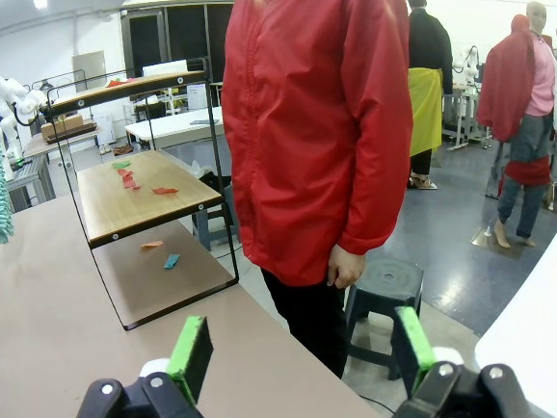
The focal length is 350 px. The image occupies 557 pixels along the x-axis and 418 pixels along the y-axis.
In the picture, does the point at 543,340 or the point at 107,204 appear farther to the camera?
the point at 107,204

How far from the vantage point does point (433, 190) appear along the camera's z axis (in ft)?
9.431

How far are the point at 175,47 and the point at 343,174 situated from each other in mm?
7103

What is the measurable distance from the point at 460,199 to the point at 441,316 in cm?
149.0

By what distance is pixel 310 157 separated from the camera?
1.933 feet

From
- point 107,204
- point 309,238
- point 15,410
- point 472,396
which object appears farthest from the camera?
point 309,238

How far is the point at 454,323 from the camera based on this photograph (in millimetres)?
1472

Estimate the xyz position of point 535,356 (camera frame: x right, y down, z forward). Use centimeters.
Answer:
(35.2, 20.0, 35.1)

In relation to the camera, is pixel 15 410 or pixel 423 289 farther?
pixel 423 289

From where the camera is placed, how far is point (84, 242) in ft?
2.449

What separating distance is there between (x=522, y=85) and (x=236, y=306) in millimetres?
1987

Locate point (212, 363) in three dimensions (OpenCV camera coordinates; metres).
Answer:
(-0.088, 0.204, 0.423)

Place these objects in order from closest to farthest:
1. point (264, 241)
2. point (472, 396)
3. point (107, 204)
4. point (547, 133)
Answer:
point (472, 396) < point (107, 204) < point (264, 241) < point (547, 133)

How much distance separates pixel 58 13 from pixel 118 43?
1.424 m

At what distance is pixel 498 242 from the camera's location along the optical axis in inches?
78.51

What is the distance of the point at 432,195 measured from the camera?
9.177ft

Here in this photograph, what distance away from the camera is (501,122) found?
1710 mm

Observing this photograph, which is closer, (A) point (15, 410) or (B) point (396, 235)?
(A) point (15, 410)

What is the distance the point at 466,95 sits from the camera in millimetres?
3836

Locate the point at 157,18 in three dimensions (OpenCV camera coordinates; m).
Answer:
(-2.428, -3.817, 5.941)

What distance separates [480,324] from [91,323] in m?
1.637

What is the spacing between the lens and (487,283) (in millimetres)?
1690

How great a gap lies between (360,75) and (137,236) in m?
0.584
